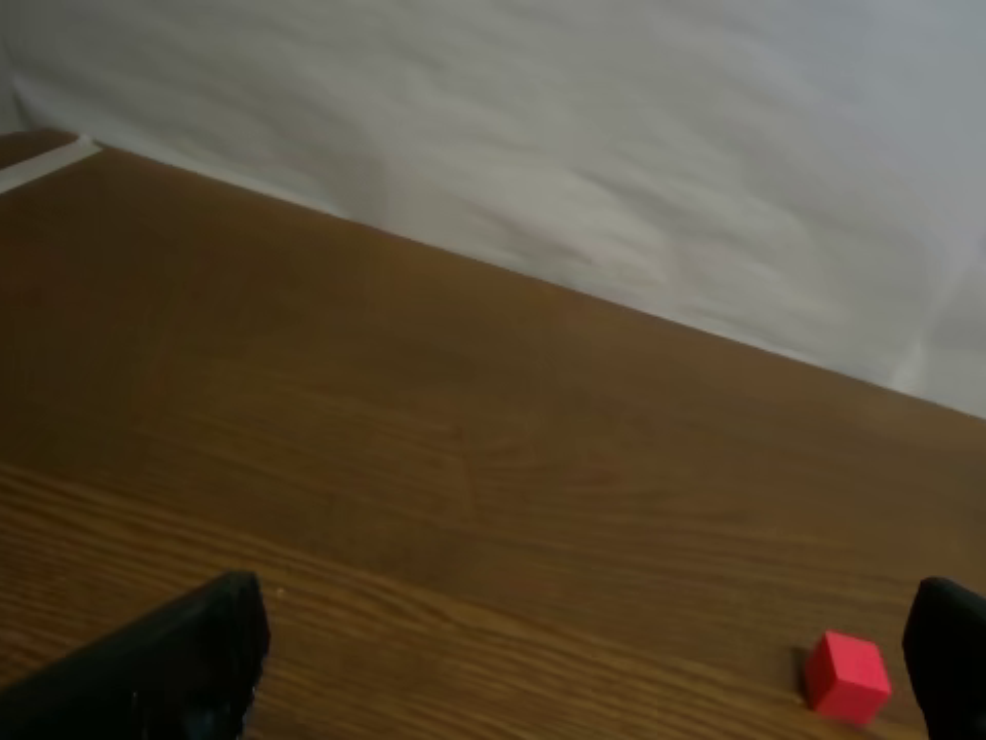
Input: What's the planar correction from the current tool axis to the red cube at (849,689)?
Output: Go 4.6 in right and 7.2 in down.
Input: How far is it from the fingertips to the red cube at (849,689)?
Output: My estimate: 10.1 in.
